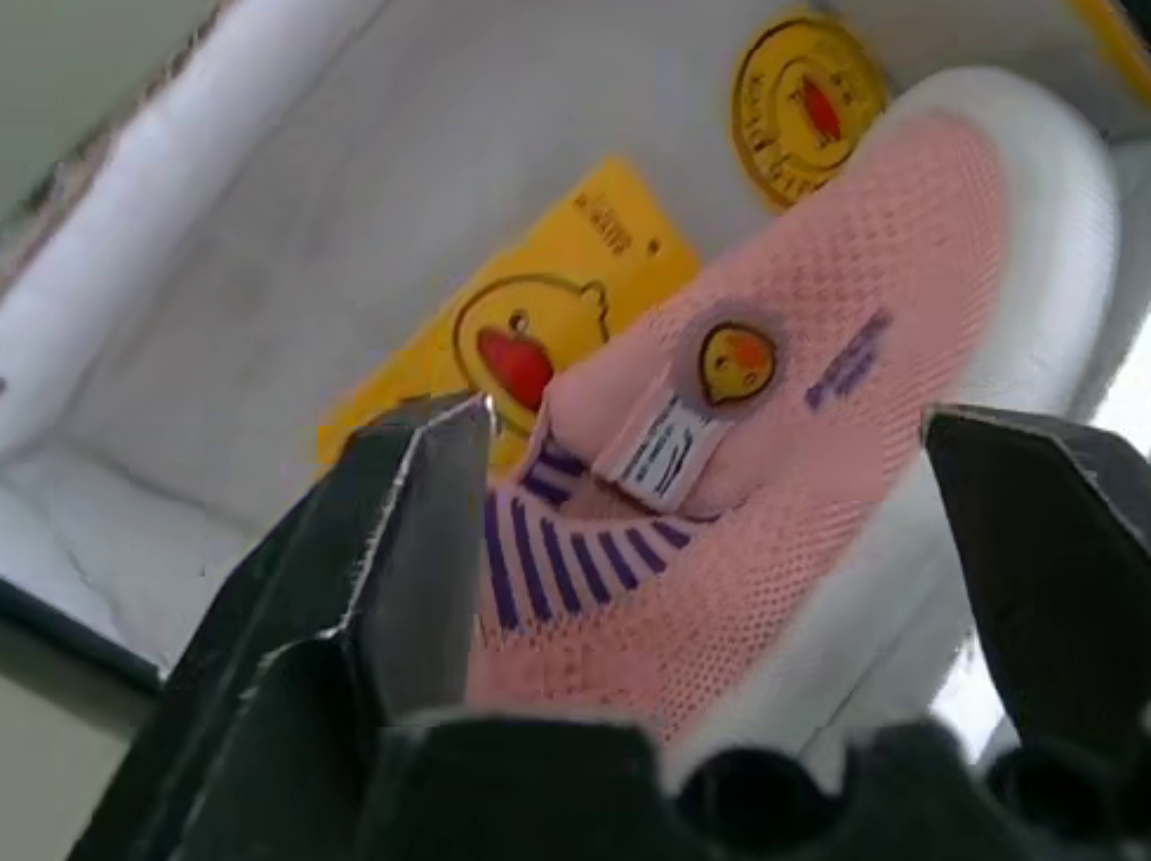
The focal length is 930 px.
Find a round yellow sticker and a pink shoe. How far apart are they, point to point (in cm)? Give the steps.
Round yellow sticker: pixel (806, 99), depth ≈ 19.2 cm
Pink shoe: pixel (707, 469), depth ≈ 16.7 cm
Difference across the image ≈ 7.8 cm
Depth difference = 19.2 - 16.7 = 2.5 cm
Distance = sqrt(difference across the image^2 + depth difference^2) = sqrt(7.8^2 + 2.5^2) = 8.2 cm
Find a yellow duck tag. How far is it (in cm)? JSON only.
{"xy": [606, 257], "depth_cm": 18.2}
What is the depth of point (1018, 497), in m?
0.087
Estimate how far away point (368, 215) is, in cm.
16.6
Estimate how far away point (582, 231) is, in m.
0.180
